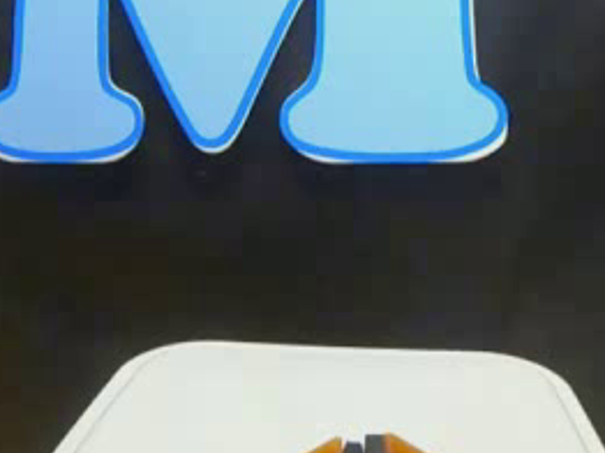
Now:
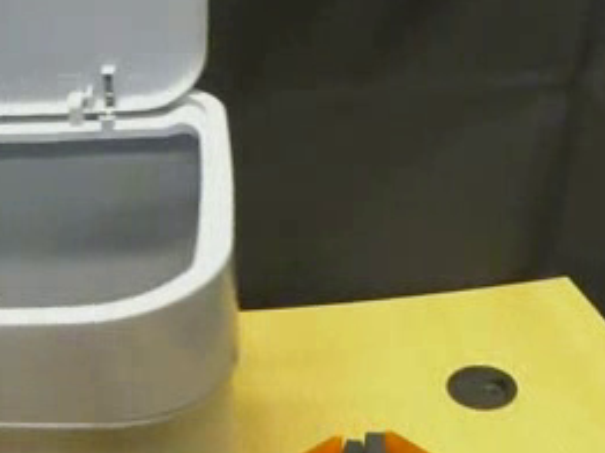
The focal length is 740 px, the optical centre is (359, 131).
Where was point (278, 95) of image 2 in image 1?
[540, 323]
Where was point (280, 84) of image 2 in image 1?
[543, 312]
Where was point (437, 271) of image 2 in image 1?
out of view
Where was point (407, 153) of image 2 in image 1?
out of view
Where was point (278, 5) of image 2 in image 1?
[563, 235]
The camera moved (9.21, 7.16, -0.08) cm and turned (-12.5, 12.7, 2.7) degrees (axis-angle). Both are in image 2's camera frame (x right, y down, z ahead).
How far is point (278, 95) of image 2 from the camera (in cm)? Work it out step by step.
Same point in image 1: (540, 323)
Lens distortion: too large to triangulate
Depth by eye: about 58.0 cm
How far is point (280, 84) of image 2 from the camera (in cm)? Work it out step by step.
Same point in image 1: (543, 312)
Lens distortion: too large to triangulate
Depth by eye: about 57.6 cm
